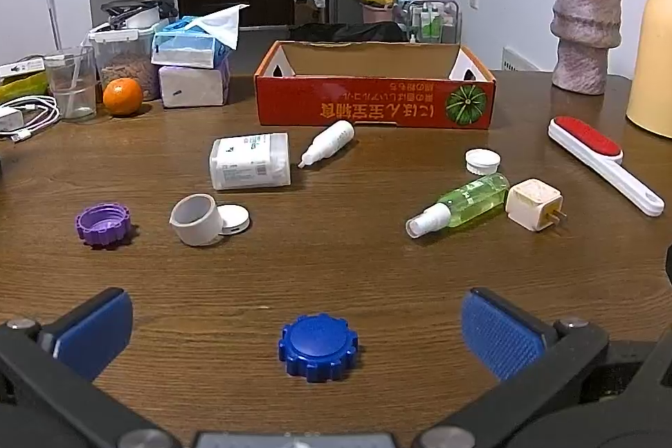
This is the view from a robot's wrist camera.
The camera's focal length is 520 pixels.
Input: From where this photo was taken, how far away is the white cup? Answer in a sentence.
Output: Its depth is about 48.0 cm.
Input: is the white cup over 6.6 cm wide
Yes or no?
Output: no
